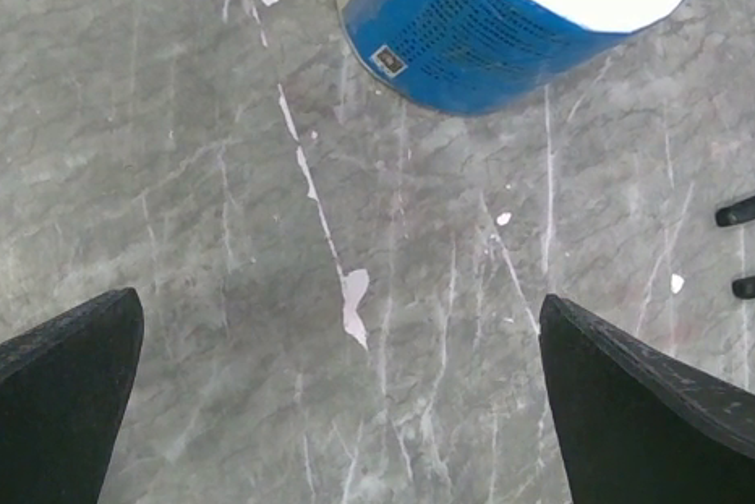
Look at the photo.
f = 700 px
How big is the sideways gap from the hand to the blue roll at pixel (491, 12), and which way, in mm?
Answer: Right by 47 mm
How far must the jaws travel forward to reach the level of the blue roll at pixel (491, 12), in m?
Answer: 0.121 m
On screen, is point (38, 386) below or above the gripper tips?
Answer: Below
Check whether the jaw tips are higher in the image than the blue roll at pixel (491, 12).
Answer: No
